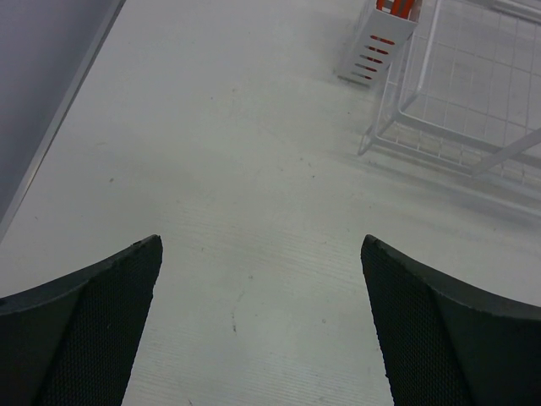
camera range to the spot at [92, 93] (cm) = 39.8
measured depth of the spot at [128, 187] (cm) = 37.3
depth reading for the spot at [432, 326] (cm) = 8.0
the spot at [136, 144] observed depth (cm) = 38.7
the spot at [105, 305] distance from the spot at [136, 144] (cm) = 32.1
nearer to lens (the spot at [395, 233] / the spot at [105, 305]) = spot at [105, 305]
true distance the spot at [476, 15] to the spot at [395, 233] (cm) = 36.8
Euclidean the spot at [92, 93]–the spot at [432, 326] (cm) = 44.5
